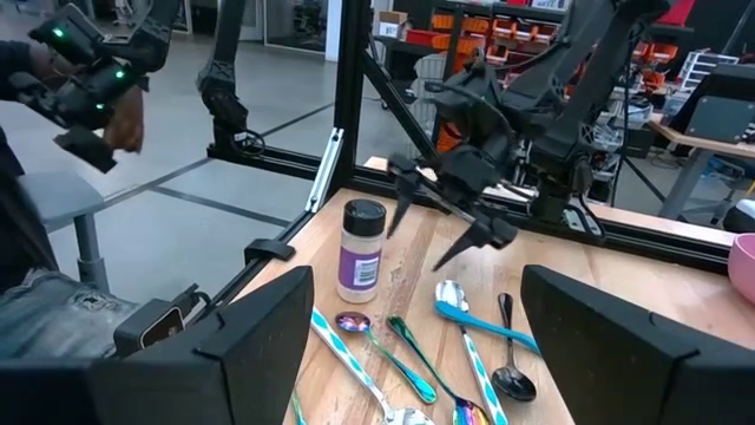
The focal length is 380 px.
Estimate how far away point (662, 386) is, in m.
0.06
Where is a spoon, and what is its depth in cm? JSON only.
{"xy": [352, 320], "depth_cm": 40.0}
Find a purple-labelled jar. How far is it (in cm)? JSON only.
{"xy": [360, 234], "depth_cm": 39.1}
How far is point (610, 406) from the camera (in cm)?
7.2
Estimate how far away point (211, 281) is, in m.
1.63
